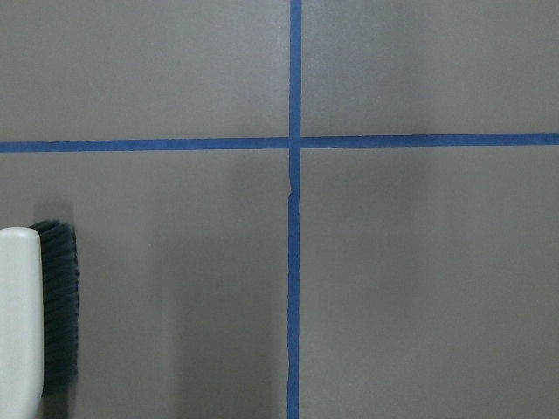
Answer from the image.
- Estimate, in the real 3D scene, the distance from the spot at x=218, y=247 to the spot at x=25, y=284. (Unit: cm) Number only.
= 15.2
- How far is the spot at x=153, y=57 to the spot at x=189, y=33? (Unit: cm) Number only.
= 3.9
- What is the depth value of the spot at x=25, y=284? (Unit: cm) Number only.
= 31.4
- Range to the spot at x=426, y=302? (Unit: cm) Number only.
= 33.8
- Measure how far the spot at x=16, y=140 and the spot at x=93, y=96 are from each other. (Unit: cm) Number only.
= 8.6
